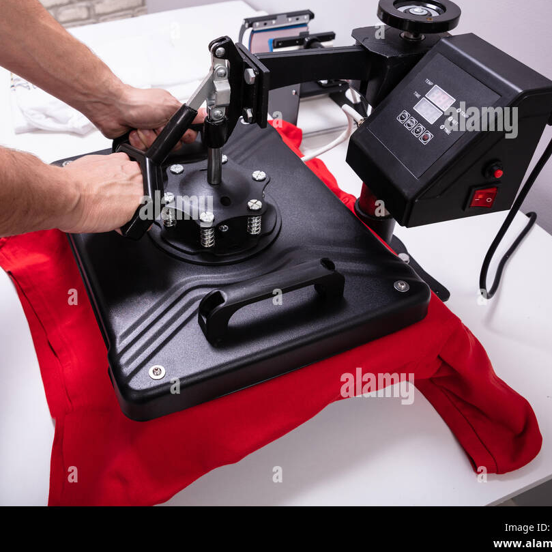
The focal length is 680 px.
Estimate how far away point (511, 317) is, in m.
0.80
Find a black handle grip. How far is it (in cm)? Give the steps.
Location: (263, 291)
Edge pixels: (197, 318), (336, 269)
Span in pixels = sqrt((336 - 197)**2 + (318 - 269)**2) = 147 px
Physical span ~ 13.7 cm
Depth = focal length * physical span / span in pixels = 680 * 13.7 / 147 = 63.4 cm
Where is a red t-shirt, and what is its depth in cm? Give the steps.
Location: (241, 414)
Edge pixels: (41, 374), (529, 405)
Span in pixels = sqrt((529 - 41)**2 + (405 - 374)**2) = 489 px
Physical span ~ 48.6 cm
Depth = focal length * physical span / span in pixels = 680 * 48.6 / 489 = 67.6 cm
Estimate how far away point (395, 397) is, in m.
0.74
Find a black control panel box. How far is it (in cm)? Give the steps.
Location: (453, 133)
Edge pixels: (379, 197), (531, 69)
Span in pixels = sqrt((531 - 379)**2 + (197 - 69)**2) = 199 px
Physical span ~ 18.9 cm
Depth = focal length * physical span / span in pixels = 680 * 18.9 / 199 = 64.6 cm
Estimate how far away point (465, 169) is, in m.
0.64
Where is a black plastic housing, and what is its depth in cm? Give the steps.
Location: (255, 329)
Edge pixels: (106, 337), (388, 250)
Span in pixels = sqrt((388 - 106)**2 + (337 - 250)**2) = 295 px
Physical span ~ 29.1 cm
Depth = focal length * physical span / span in pixels = 680 * 29.1 / 295 = 67.1 cm
